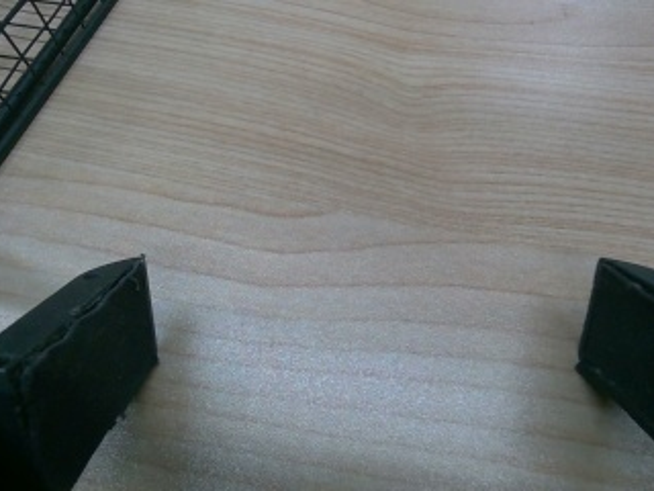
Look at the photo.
Estimate the camera's range to pixel column 419, row 463. In m, please. Tell me briefly. The camera is 0.086 meters from pixel column 419, row 463.
What's the straight distance from pixel column 563, row 453 over to pixel column 419, row 463, in m? Tell me briefly. Roughly 0.028 meters.
From pixel column 197, row 97, how far is pixel column 274, row 414, in m? Tell me briefly. About 0.091 meters.
quick check: pixel column 68, row 248 or pixel column 563, row 453 closer to cam? Tell me briefly. Pixel column 563, row 453 is nearer the lens.
What's nearer the camera in this picture, pixel column 274, row 414 or pixel column 197, row 97? Tell me briefly. Pixel column 274, row 414 sits closer.
What distance separates pixel column 125, row 232 from the camera, in m? Tell me briefly. The camera is 0.110 meters from pixel column 125, row 232.
Depth estimate for pixel column 238, row 293, please. In m, please. Tell me briefly. Its depth is about 0.102 meters.
I need the actual distance from pixel column 238, row 293 to pixel column 68, row 248, not the on-screen one. In m, please. Tell me briefly. They're about 0.044 meters apart.
